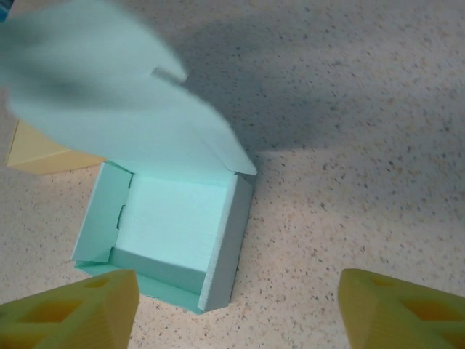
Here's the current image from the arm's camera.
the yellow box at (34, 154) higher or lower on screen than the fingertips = higher
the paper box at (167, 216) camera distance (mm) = 282
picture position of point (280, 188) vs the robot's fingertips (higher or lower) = higher
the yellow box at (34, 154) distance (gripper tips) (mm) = 350
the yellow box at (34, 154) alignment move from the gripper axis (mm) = left by 242, then down by 53
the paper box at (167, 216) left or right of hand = left
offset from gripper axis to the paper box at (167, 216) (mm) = left by 68, then down by 87
